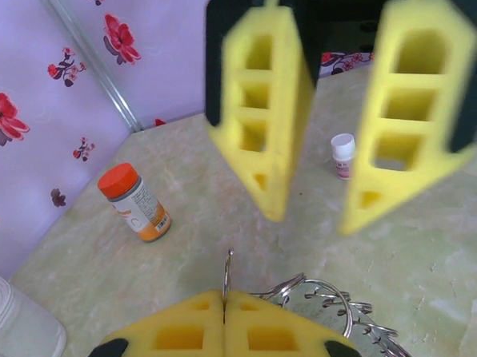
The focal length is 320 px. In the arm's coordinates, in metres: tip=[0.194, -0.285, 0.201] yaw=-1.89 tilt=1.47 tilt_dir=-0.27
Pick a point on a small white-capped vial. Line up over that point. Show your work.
Small white-capped vial: at (341, 154)
Going straight down, the gripper lands: below the picture
Gap right in the picture ≈ 0.078 m
Gap up in the picture ≈ 0.260 m
Picture right, in the arm's axes = (cos(yaw), sin(yaw)) = (cos(-1.89), sin(-1.89)) = (-0.314, -0.949)
Picture up, in the arm's axes = (-sin(yaw), cos(yaw)) = (0.949, -0.314)
Move = gap right × picture right + gap up × picture up = 0.078 × (-0.314, -0.949) + 0.260 × (0.949, -0.314) = (0.222, -0.156) m
New position = tip + move = (0.194, -0.285) + (0.222, -0.156) = (0.416, -0.441) m
Length of the move = √(0.222² + (-0.156)²) = 0.271 m
Lined up before moving (within 0.02 m)? 0.271 ≥ 0.02, so no
